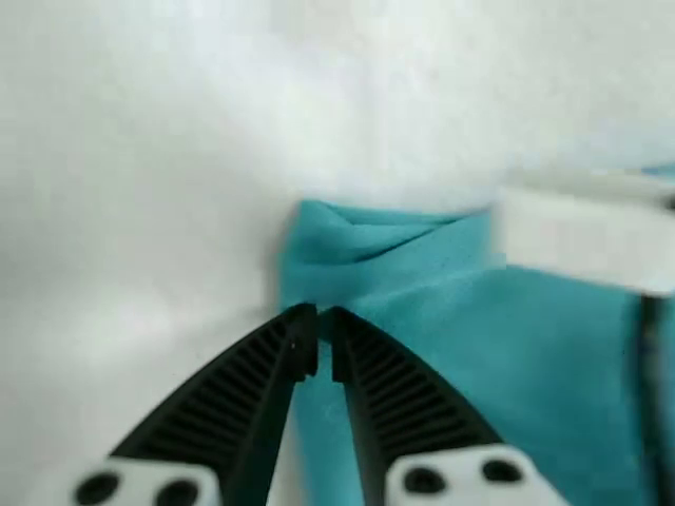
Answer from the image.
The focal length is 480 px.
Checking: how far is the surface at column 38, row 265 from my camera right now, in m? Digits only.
0.158

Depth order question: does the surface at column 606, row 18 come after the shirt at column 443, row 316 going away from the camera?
nope

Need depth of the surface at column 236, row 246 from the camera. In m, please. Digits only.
0.159

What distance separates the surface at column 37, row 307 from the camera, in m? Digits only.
0.163

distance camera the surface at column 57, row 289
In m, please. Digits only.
0.161

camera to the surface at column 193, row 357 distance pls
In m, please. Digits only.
0.171

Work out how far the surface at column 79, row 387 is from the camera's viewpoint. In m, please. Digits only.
0.172

